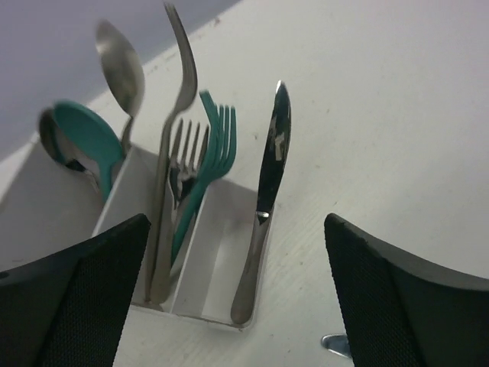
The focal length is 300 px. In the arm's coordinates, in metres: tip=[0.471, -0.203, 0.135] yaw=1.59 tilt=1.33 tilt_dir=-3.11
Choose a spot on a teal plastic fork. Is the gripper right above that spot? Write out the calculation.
Teal plastic fork: at (219, 158)
Spot straight below the gripper: (244, 271)
Offset right in the picture ≈ -0.011 m
Offset up in the picture ≈ 0.052 m
Picture right, in the arm's axes = (cos(yaw), sin(yaw)) = (cos(1.59), sin(1.59)) = (-0.019, 1.000)
Picture up, in the arm's axes = (-sin(yaw), cos(yaw)) = (-1.000, -0.019)
Move = offset right * picture right + offset up * picture up = -0.011 * (-0.019, 1.000) + 0.052 * (-1.000, -0.019) = (-0.052, -0.012) m
Target = tip + move = (0.471, -0.203) + (-0.052, -0.012) = (0.419, -0.215) m
Length of the move = sqrt((-0.052)^2 + (-0.012)^2) = 0.053 m
Lined up (within 0.02 m)? 0.053 >= 0.02, so no
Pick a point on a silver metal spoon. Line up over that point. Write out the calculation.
Silver metal spoon: at (119, 59)
Spot straight below the gripper: (244, 271)
Offset right in the picture ≈ -0.060 m
Offset up in the picture ≈ 0.089 m
Picture right, in the arm's axes = (cos(yaw), sin(yaw)) = (cos(1.59), sin(1.59)) = (-0.019, 1.000)
Picture up, in the arm's axes = (-sin(yaw), cos(yaw)) = (-1.000, -0.019)
Move = offset right * picture right + offset up * picture up = -0.060 * (-0.019, 1.000) + 0.089 * (-1.000, -0.019) = (-0.088, -0.062) m
Target = tip + move = (0.471, -0.203) + (-0.088, -0.062) = (0.383, -0.265) m
Length of the move = sqrt((-0.088)^2 + (-0.062)^2) = 0.108 m
Lined up before the move (within 0.02 m)? 0.108 >= 0.02, so no
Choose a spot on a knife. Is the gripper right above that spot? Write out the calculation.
Knife: at (279, 130)
Spot straight below the gripper: (244, 271)
Offset right in the picture ≈ 0.027 m
Offset up in the picture ≈ 0.077 m
Picture right, in the arm's axes = (cos(yaw), sin(yaw)) = (cos(1.59), sin(1.59)) = (-0.019, 1.000)
Picture up, in the arm's axes = (-sin(yaw), cos(yaw)) = (-1.000, -0.019)
Move = offset right * picture right + offset up * picture up = 0.027 * (-0.019, 1.000) + 0.077 * (-1.000, -0.019) = (-0.078, 0.026) m
Target = tip + move = (0.471, -0.203) + (-0.078, 0.026) = (0.393, -0.177) m
Length of the move = sqrt((-0.078)^2 + 0.026^2) = 0.082 m
Lined up (within 0.02 m)? 0.082 >= 0.02, so no
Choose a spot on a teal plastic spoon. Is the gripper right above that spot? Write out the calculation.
Teal plastic spoon: at (87, 130)
Spot straight below the gripper: (244, 271)
Offset right in the picture ≈ -0.082 m
Offset up in the picture ≈ 0.059 m
Picture right, in the arm's axes = (cos(yaw), sin(yaw)) = (cos(1.59), sin(1.59)) = (-0.019, 1.000)
Picture up, in the arm's axes = (-sin(yaw), cos(yaw)) = (-1.000, -0.019)
Move = offset right * picture right + offset up * picture up = -0.082 * (-0.019, 1.000) + 0.059 * (-1.000, -0.019) = (-0.057, -0.083) m
Target = tip + move = (0.471, -0.203) + (-0.057, -0.083) = (0.414, -0.286) m
Length of the move = sqrt((-0.057)^2 + (-0.083)^2) = 0.101 m
Lined up (within 0.02 m)? 0.101 >= 0.02, so no
